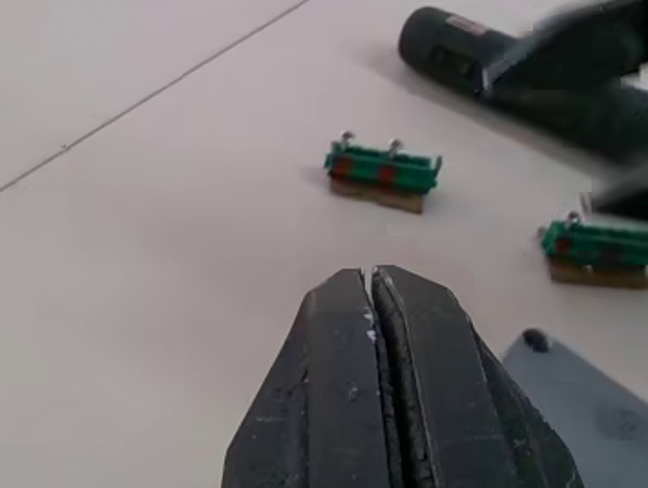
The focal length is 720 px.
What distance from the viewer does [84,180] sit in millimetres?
296

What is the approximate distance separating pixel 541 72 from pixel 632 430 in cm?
10.4

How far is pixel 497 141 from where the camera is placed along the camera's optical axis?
1.202 feet

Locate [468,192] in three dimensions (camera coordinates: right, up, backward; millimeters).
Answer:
(66, 24, -333)

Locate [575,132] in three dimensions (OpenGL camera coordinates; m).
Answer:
(0.127, 0.056, -0.363)

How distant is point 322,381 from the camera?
0.07m

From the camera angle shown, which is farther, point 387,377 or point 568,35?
point 568,35

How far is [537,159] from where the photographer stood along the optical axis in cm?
36.1

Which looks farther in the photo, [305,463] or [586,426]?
[586,426]

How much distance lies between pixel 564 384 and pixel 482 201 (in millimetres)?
149

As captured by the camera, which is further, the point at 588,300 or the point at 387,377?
the point at 588,300

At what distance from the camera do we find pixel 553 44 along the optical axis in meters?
0.21

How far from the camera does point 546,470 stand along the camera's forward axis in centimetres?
6.4

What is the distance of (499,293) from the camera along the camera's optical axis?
0.953 feet

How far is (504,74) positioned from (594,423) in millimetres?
101

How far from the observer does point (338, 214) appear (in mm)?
307

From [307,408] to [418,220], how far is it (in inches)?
9.87

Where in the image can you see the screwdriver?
(574, 99)
